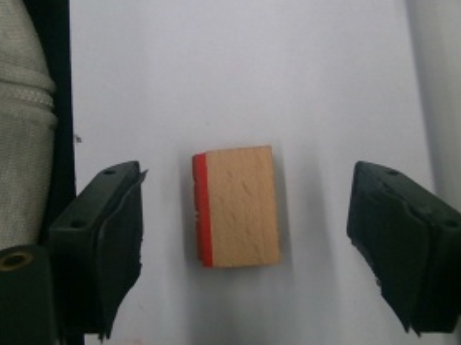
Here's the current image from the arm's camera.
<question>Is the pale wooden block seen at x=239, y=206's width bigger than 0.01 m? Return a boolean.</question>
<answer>True</answer>
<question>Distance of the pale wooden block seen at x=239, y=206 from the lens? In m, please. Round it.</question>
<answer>Its depth is about 0.11 m.</answer>
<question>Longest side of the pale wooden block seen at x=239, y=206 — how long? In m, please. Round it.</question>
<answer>Maybe 0.04 m.</answer>
